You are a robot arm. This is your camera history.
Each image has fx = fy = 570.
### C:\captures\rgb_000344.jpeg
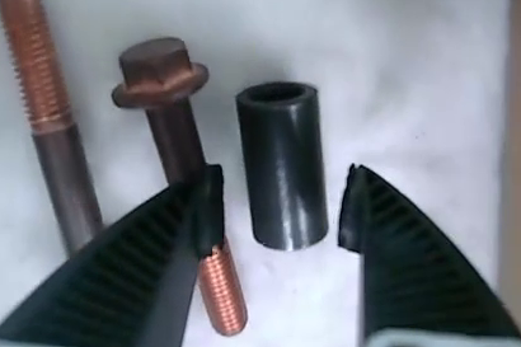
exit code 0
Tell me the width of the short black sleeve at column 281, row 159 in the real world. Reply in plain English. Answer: Roughly 1.7 cm.
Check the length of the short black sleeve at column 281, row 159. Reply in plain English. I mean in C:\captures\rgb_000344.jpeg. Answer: I make the short black sleeve at column 281, row 159 about 3.7 cm.
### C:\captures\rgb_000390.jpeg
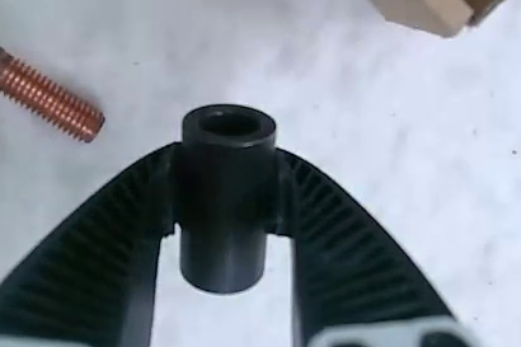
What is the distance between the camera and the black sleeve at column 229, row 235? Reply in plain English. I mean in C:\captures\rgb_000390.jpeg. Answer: It's roughly 11.5 cm from the lens.
